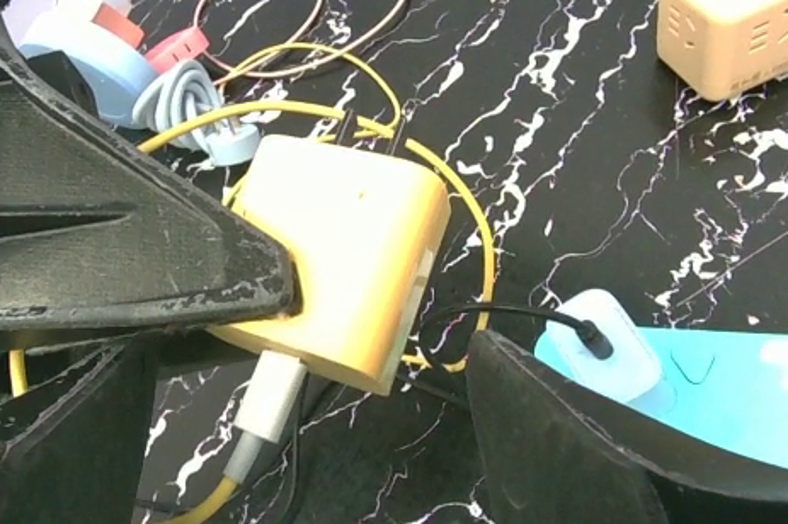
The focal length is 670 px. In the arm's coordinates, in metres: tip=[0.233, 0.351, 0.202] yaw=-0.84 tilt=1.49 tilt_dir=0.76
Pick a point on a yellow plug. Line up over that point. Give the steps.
Yellow plug: at (358, 218)
Spot straight below the gripper: (310, 347)
Gap right in the picture: about 0.021 m
Gap up in the picture: about 0.008 m
Picture right, in the arm's axes = (cos(yaw), sin(yaw)) = (cos(-0.84), sin(-0.84)) = (0.667, -0.745)
Picture up, in the arm's axes = (-sin(yaw), cos(yaw)) = (0.745, 0.667)
Move = gap right * picture right + gap up * picture up = 0.021 * (0.667, -0.745) + 0.008 * (0.745, 0.667) = (0.020, -0.010) m
Goal = tip + move = (0.233, 0.351) + (0.020, -0.010) = (0.253, 0.341) m
Distance to move = sqrt(0.020^2 + (-0.010)^2) = 0.022 m
Lined up already (within 0.02 m)? 0.022 >= 0.02, so no
